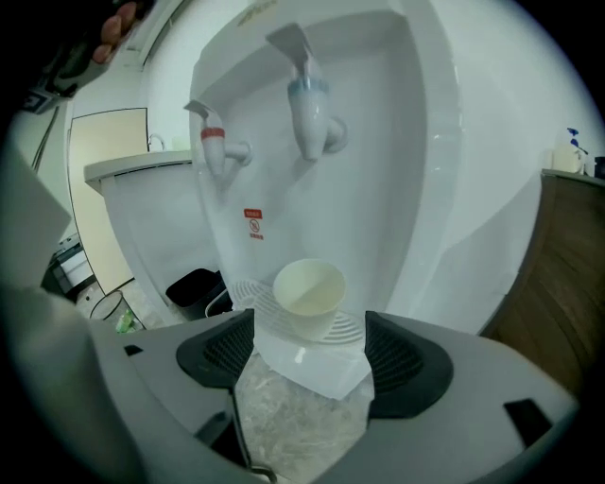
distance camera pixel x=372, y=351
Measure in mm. Looks like 70mm.
